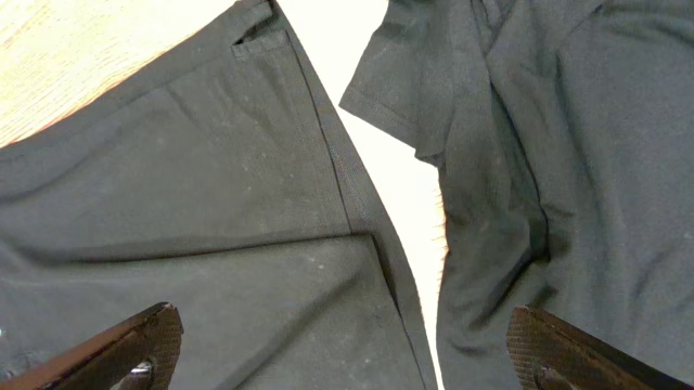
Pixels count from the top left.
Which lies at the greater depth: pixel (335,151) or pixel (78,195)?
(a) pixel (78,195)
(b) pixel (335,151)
a
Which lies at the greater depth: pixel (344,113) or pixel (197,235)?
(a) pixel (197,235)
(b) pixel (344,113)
a
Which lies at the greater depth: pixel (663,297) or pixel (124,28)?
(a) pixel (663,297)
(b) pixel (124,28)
b
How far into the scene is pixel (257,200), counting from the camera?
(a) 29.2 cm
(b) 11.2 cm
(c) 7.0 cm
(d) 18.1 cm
a
